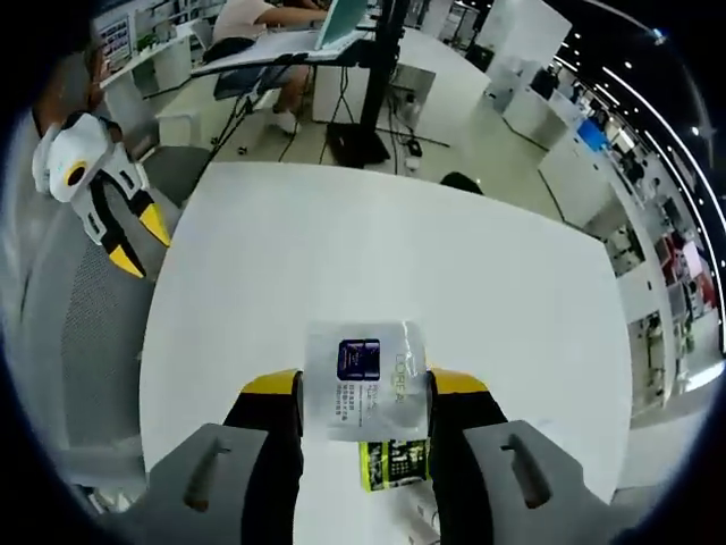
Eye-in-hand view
* **point-to-point distance the green-and-black sachet at [391, 463]–the white table at [374, 261] (m):** 0.26
* **the white table at [374, 261] camera distance (m):** 0.32
* **Distance (pixel [355, 336], pixel [554, 251]) (m):** 0.53
* **pixel [353, 195] ↔ pixel [335, 447] distance (m):** 0.34
* **farthest of the green-and-black sachet at [391, 463] and pixel [396, 91]:** pixel [396, 91]
